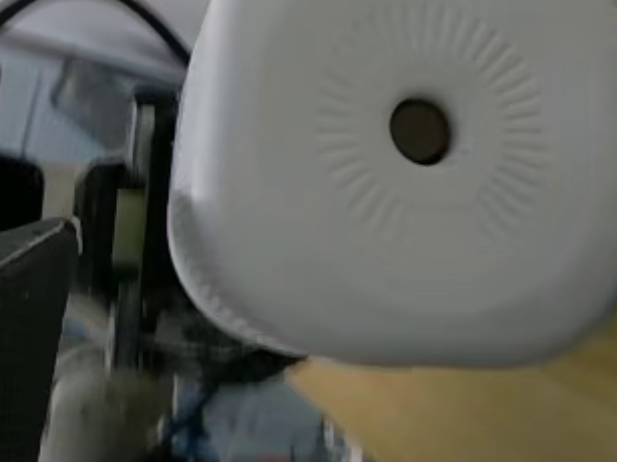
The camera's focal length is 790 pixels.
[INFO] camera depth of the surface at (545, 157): 93 mm
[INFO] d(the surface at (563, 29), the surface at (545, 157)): 16 mm
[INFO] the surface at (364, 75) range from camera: 92 mm
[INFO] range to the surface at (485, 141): 94 mm
